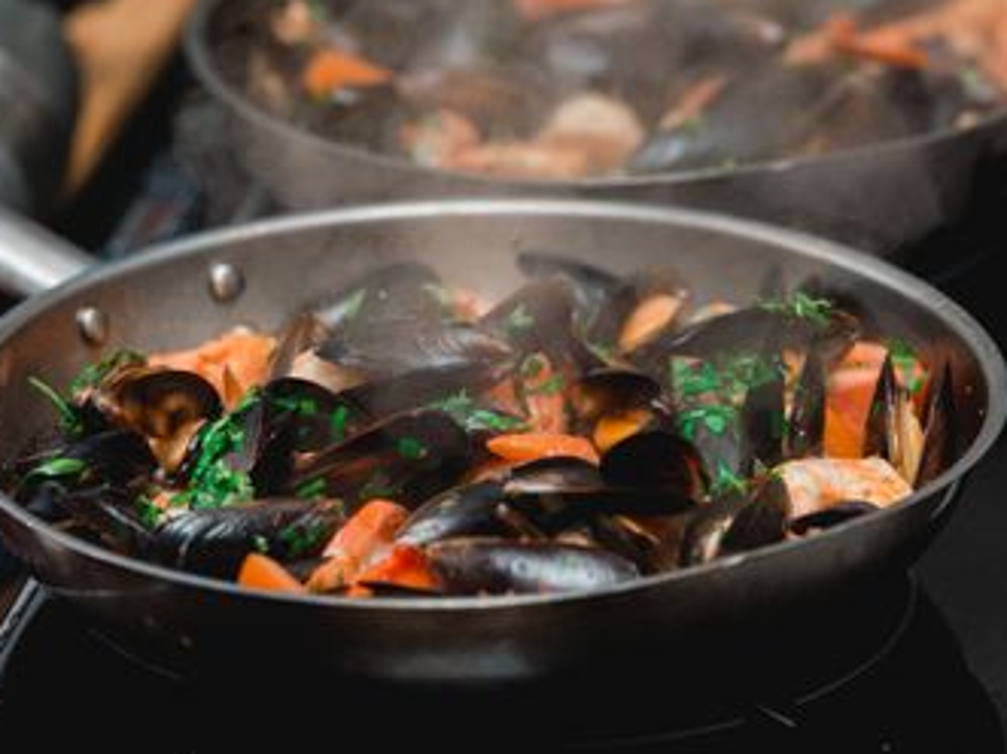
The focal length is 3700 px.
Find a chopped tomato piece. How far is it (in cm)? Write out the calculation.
Pixel: (540, 448)
Opposite edges: (488, 445), (597, 454)
Size in pixels = sqrt((597 - 488)^2 + (454 - 445)^2) = 109 px
Real size: about 3.1 cm
Distance = focal length * real size / size in pixels = 3700 * 3.1 / 109 = 105.2 cm
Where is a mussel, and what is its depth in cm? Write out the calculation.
Pixel: (238, 533)
Opposite edges: (138, 551), (342, 518)
Size in pixels = sqrt((342 - 138)^2 + (551 - 518)^2) = 207 px
Real size: about 5.5 cm
Distance = focal length * real size / size in pixels = 3700 * 5.5 / 207 = 98.3 cm
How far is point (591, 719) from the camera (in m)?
0.971
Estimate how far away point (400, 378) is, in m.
1.050
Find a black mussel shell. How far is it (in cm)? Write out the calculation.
Pixel: (521, 567)
Opposite edges: (430, 563), (637, 570)
Size in pixels = sqrt((637 - 430)^2 + (570 - 563)^2) = 207 px
Real size: about 5.4 cm
Distance = focal length * real size / size in pixels = 3700 * 5.4 / 207 = 96.5 cm
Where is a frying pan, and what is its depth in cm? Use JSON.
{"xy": [263, 299], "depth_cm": 115.2}
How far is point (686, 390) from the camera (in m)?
1.066
